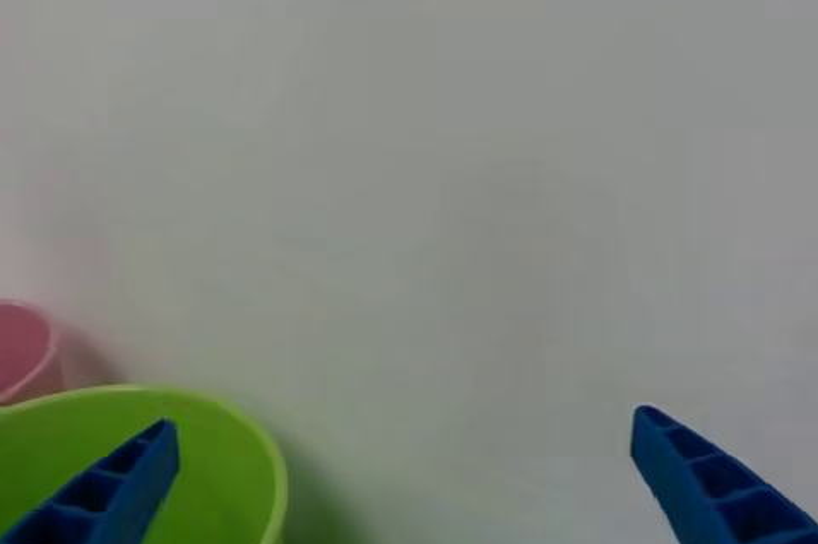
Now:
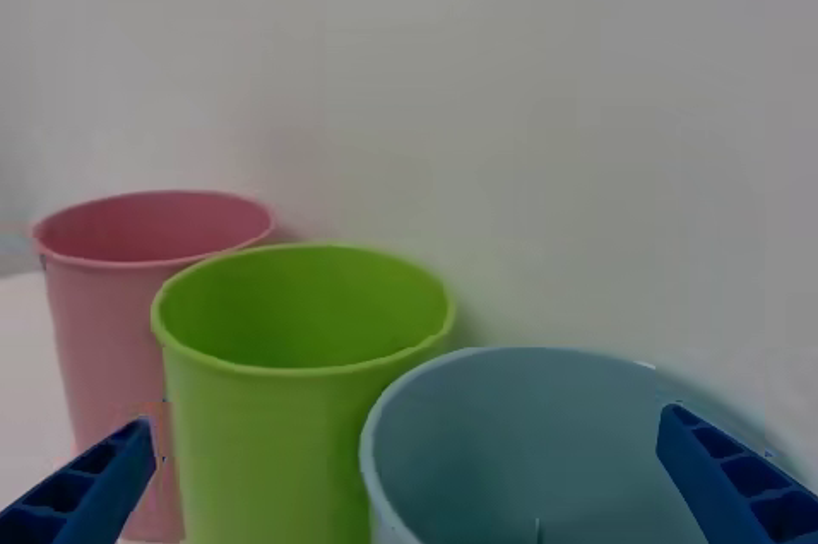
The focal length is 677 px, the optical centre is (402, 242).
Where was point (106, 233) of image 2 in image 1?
out of view
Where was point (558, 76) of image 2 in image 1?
[400, 150]
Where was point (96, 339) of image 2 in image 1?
out of view
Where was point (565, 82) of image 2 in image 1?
[411, 160]
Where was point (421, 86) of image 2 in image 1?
[222, 161]
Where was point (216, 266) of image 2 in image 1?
out of view
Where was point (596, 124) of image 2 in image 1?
[461, 221]
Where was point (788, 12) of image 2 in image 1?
[738, 55]
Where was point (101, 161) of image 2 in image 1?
out of view
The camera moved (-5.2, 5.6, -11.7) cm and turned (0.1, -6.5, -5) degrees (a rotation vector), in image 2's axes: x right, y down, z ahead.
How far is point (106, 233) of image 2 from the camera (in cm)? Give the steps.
Same point in image 1: out of view, so can't triangulate
Depth ≈ 51.8 cm
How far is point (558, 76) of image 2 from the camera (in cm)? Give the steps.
Same point in image 1: (400, 150)
Lens distortion: small
Without the rotation = (400, 150) rotated by (-0.1, 6.5, 5) degrees = (485, 154)
Parallax in y = 154 − 76 = 78 px
Pixels from centre = 154 − 242 = -88 px
Depth = (focal length × move down − pixels from centre × move ahead) ÷ parallax = (677 × 5.6 − (-88) × (-11.7)) ÷ 78 = (3791.2 − 1029.6) ÷ 78 = 2761.6 ÷ 78 = 35.4 cm
